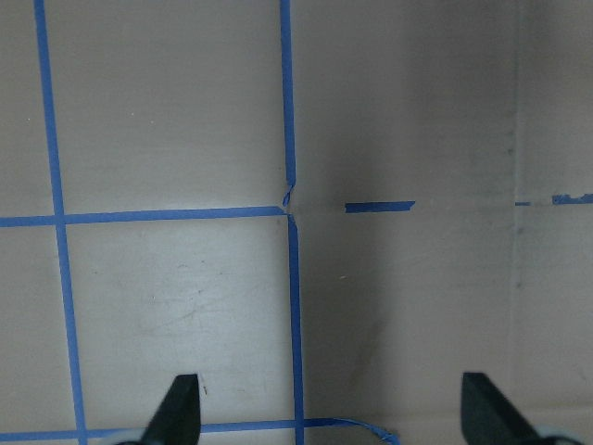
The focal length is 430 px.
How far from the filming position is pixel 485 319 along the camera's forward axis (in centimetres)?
47.5

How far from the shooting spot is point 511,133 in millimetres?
451

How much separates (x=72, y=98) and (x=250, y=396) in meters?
0.366

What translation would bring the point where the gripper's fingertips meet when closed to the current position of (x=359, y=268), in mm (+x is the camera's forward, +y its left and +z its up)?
(304, -51, 8)

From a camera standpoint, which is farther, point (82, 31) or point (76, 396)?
point (76, 396)

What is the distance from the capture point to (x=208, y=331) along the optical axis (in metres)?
0.467

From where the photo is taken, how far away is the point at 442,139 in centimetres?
45.0

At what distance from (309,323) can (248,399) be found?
111mm

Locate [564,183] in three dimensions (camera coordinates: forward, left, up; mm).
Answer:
(460, -284, 42)

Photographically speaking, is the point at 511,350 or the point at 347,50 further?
the point at 511,350

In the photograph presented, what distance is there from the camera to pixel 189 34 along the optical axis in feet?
1.406

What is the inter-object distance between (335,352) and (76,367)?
0.284m

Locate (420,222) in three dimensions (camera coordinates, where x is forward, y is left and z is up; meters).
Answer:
(0.460, -0.128, 0.000)

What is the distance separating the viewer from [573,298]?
1.562 feet

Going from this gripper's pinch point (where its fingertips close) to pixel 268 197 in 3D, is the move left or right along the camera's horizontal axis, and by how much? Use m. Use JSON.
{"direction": "left", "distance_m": 0.046}

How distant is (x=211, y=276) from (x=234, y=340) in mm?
76

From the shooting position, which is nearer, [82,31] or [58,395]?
[82,31]

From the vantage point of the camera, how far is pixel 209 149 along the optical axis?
443 mm

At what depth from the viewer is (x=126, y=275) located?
1.496ft

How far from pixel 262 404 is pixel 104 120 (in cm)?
34.9

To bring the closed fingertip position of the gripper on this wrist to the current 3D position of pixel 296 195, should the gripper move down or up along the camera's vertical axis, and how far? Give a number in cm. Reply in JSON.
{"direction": "up", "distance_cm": 8.7}

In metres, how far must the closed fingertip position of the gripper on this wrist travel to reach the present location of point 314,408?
0.355

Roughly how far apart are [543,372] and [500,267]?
13.5 centimetres

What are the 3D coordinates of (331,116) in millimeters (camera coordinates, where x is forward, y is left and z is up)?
(443, -32, 109)

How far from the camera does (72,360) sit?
465 millimetres
